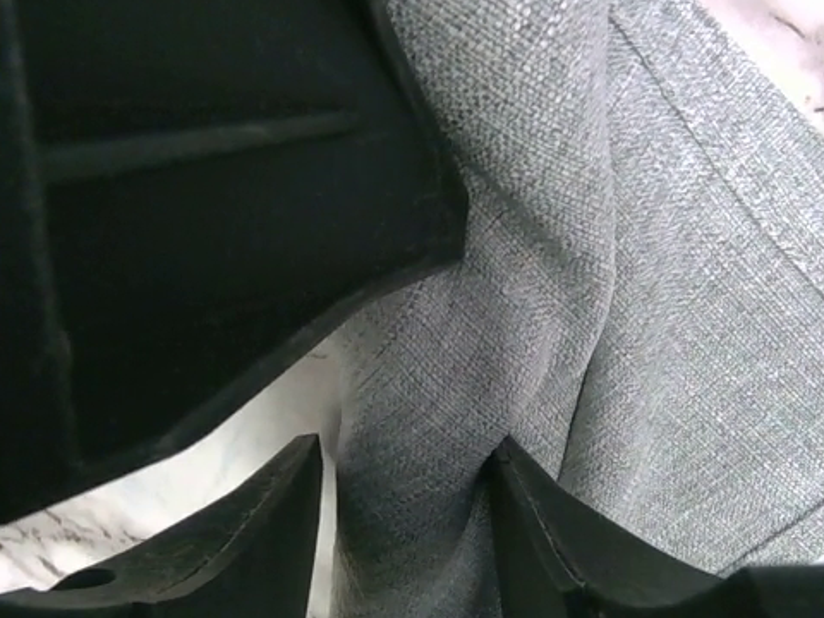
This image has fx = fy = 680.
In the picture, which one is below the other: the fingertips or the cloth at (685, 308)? The fingertips appear below the cloth at (685, 308) in the picture.
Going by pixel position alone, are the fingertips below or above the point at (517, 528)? The fingertips appear above the point at (517, 528) in the picture.
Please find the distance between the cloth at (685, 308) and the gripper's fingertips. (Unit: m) Something like 0.068 m.
